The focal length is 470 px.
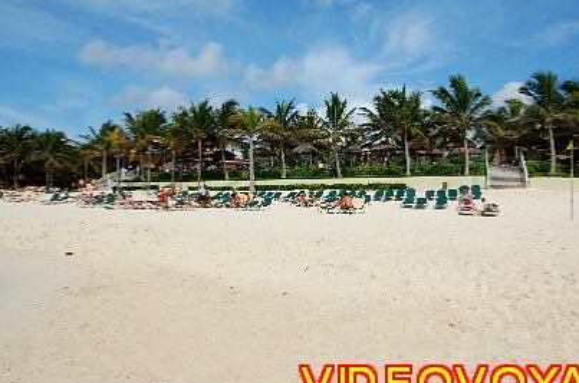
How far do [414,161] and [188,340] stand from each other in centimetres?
4073

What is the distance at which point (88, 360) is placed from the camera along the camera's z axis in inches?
231

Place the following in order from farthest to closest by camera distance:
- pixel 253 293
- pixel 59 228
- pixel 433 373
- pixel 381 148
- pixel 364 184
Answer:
pixel 381 148, pixel 364 184, pixel 59 228, pixel 253 293, pixel 433 373

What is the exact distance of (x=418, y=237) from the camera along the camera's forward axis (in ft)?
40.7

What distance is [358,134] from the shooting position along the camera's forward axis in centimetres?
4186

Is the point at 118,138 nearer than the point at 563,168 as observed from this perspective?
No

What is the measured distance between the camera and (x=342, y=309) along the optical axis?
286 inches

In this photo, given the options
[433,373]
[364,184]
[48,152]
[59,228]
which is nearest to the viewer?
[433,373]

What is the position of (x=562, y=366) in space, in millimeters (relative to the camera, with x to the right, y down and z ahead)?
(2883, 1840, 4939)

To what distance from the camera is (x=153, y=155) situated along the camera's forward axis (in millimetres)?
44023

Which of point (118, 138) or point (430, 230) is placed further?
point (118, 138)

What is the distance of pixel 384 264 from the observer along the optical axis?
9686 mm

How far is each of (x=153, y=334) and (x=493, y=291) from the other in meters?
5.16

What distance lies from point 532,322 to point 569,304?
3.20 ft

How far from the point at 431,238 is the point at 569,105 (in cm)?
2989

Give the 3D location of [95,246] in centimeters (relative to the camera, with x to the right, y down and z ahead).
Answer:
(-568, 157, 1448)

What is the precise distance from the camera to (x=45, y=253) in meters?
14.3

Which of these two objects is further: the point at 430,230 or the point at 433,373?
the point at 430,230

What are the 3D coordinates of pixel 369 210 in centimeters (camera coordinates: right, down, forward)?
(339, 76, 1961)

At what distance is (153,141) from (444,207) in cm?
2845

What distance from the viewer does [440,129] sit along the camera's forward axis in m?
36.9

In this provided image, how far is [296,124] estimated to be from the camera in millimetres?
43436

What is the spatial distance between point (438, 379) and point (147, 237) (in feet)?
38.8
